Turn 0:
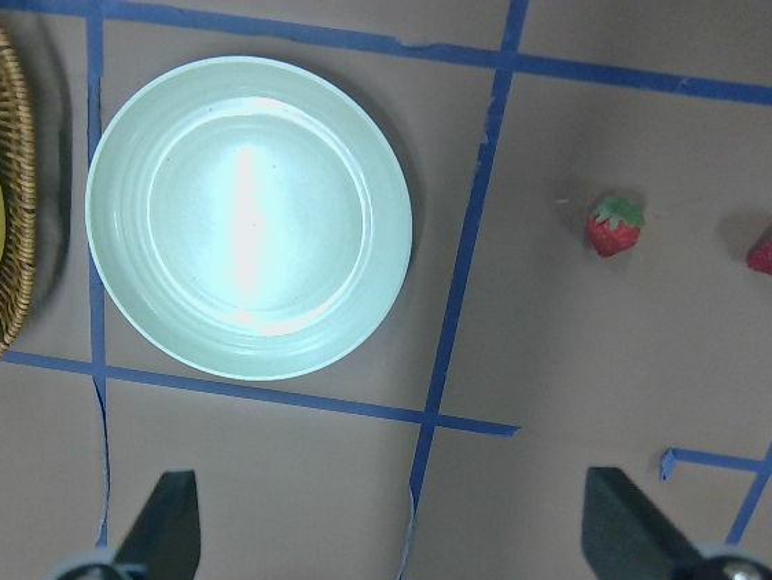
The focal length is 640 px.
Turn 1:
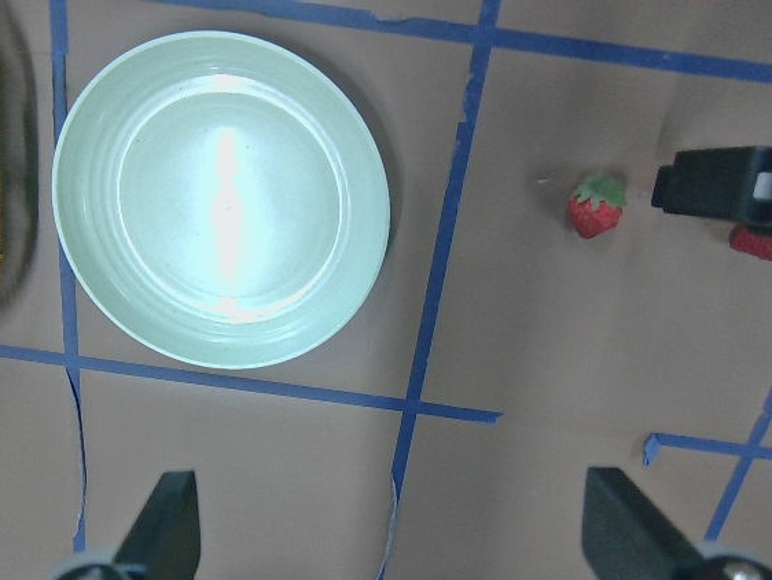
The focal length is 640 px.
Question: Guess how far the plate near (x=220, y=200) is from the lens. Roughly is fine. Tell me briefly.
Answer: 0.39 m or so.

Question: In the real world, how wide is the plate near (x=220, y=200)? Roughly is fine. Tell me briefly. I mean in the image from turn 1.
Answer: Just about 0.19 m.

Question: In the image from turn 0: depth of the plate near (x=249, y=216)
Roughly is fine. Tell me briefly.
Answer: Depth: 0.40 m.

